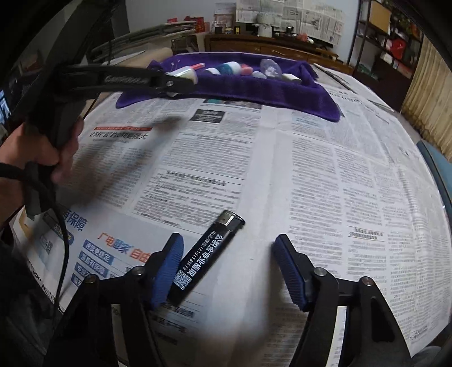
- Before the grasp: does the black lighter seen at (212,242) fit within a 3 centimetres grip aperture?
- Yes
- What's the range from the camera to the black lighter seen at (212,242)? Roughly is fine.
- About 11 centimetres.
